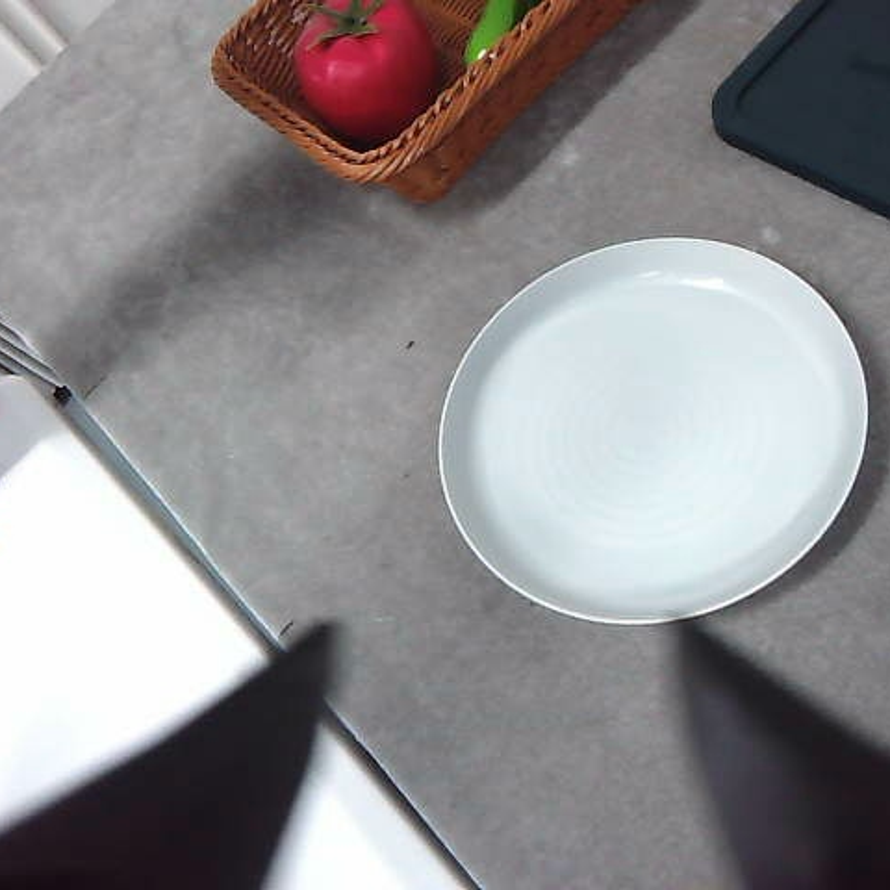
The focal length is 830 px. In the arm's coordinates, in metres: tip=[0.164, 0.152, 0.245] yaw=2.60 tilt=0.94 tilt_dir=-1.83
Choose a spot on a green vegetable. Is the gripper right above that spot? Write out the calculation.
Green vegetable: pixel (488, 32)
Where the gripper would land: (719, 812)
Offset right in the picture ~ -0.070 m
Offset up in the picture ~ 0.391 m
Picture right, in the arm's axes = (cos(yaw), sin(yaw)) = (cos(2.60), sin(2.60)) = (-0.857, 0.516)
Picture up, in the arm's axes = (-sin(yaw), cos(yaw)) = (-0.516, -0.857)
Move = offset right * picture right + offset up * picture up = -0.070 * (-0.857, 0.516) + 0.391 * (-0.516, -0.857) = (-0.142, -0.371) m
New position = tip + move = (0.164, 0.152) + (-0.142, -0.371) = (0.022, -0.219) m
Distance to move = sqrt((-0.142)**2 + (-0.371)**2) = 0.397 m
Lined up (within 0.02 m)? 0.397 >= 0.02, so no
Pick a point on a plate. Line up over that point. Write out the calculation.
Plate: pixel (657, 416)
Where the gripper would land: (719, 812)
Offset right in the picture ~ -0.006 m
Offset up in the picture ~ 0.162 m
Picture right, in the arm's axes = (cos(yaw), sin(yaw)) = (cos(2.60), sin(2.60)) = (-0.857, 0.516)
Picture up, in the arm's axes = (-sin(yaw), cos(yaw)) = (-0.516, -0.857)
Move = offset right * picture right + offset up * picture up = -0.006 * (-0.857, 0.516) + 0.162 * (-0.516, -0.857) = (-0.078, -0.142) m
New position = tip + move = (0.164, 0.152) + (-0.078, -0.142) = (0.086, 0.010) m
Distance to move = sqrt((-0.078)**2 + (-0.142)**2) = 0.162 m
Already lined up (within 0.02 m)? 0.162 >= 0.02, so no
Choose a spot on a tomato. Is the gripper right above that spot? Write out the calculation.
Tomato: pixel (364, 56)
Where the gripper would land: (719, 812)
Offset right in the picture ~ -0.127 m
Offset up in the picture ~ 0.361 m
Picture right, in the arm's axes = (cos(yaw), sin(yaw)) = (cos(2.60), sin(2.60)) = (-0.857, 0.516)
Picture up, in the arm's axes = (-sin(yaw), cos(yaw)) = (-0.516, -0.857)
Move = offset right * picture right + offset up * picture up = -0.127 * (-0.857, 0.516) + 0.361 * (-0.516, -0.857) = (-0.077, -0.375) m
New position = tip + move = (0.164, 0.152) + (-0.077, -0.375) = (0.087, -0.223) m
Distance to move = sqrt((-0.077)**2 + (-0.375)**2) = 0.383 m
Lined up (within 0.02 m)? 0.383 >= 0.02, so no
